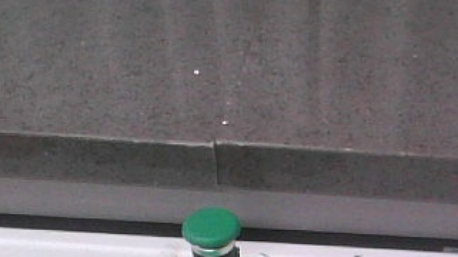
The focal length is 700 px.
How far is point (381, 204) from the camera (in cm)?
54.4
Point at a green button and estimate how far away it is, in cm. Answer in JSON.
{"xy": [210, 229], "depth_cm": 46.1}
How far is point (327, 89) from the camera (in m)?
0.578
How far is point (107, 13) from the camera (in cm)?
68.1
